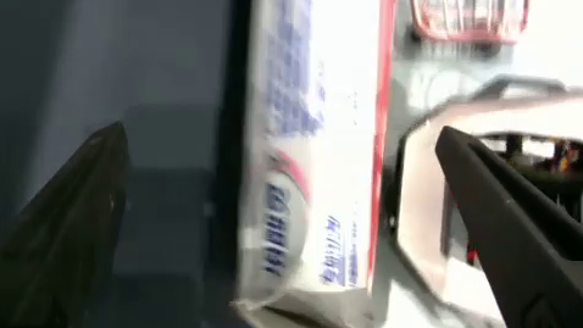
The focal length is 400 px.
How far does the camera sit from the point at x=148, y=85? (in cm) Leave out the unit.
18.1
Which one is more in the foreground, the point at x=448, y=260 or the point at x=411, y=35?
point at x=448, y=260
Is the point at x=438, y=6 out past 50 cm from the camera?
Yes.
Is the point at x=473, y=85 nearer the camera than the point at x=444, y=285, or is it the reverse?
point at x=444, y=285
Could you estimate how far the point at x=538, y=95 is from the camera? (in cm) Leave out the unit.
90.9
